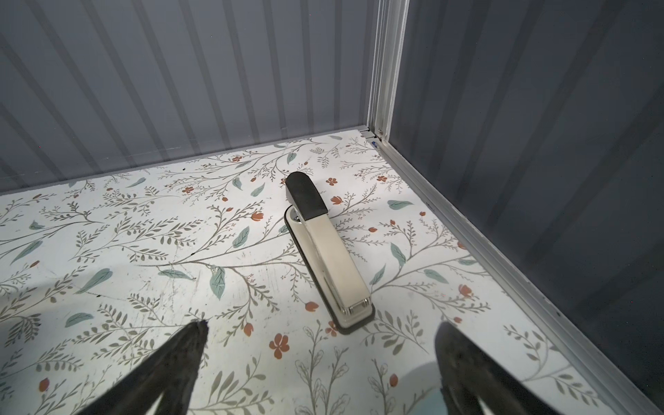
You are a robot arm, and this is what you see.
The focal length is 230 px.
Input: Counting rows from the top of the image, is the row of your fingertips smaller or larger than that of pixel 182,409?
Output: The row number is smaller for the fingertips.
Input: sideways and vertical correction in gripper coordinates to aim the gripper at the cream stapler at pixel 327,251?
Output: Move 0.8 cm to the right and 4.0 cm down.
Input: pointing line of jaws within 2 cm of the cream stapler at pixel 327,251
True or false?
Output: false
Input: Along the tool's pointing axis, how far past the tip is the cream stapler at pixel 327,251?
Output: 10.2 cm from the fingertips.
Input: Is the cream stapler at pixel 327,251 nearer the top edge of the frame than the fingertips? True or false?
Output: True.
